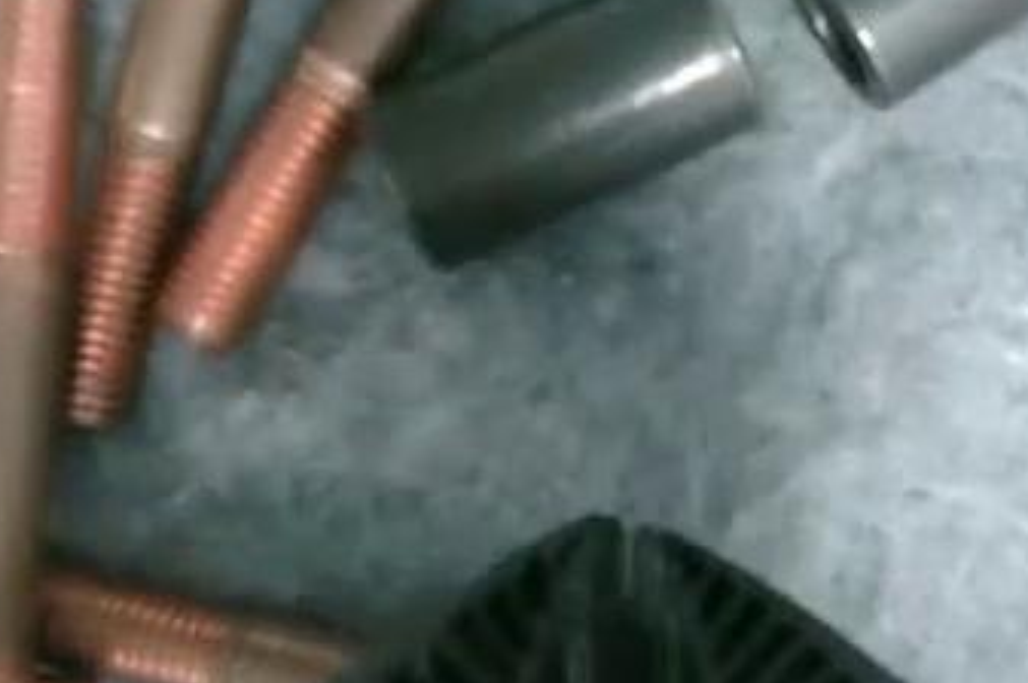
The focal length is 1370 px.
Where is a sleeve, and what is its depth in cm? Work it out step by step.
Pixel: (571, 105)
Edge pixels: (396, 190), (734, 29)
Span in the image = √((734 - 396)² + (190 - 29)²) = 374 px
Actual span ≈ 3.3 cm
Depth = focal length × actual span / span in the image = 1370 × 3.3 / 374 = 12.1 cm
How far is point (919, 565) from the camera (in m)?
0.129
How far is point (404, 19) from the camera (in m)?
0.127
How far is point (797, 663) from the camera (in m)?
0.105
